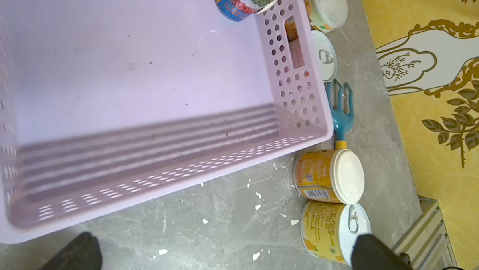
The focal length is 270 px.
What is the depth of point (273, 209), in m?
0.366
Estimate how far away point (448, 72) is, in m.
0.594
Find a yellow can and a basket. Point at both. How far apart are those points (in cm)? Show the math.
Yellow can: at (327, 173), depth ~ 35.0 cm
Basket: at (130, 96), depth ~ 28.9 cm
Gap in the image plane ~ 25.5 cm
Depth gap = 35.0 - 28.9 = 6.1 cm
Distance = sqrt(gap in the image plane**2 + depth gap**2) = sqrt(25.5**2 + 6.1**2) = 26.2 cm
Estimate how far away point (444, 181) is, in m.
0.625
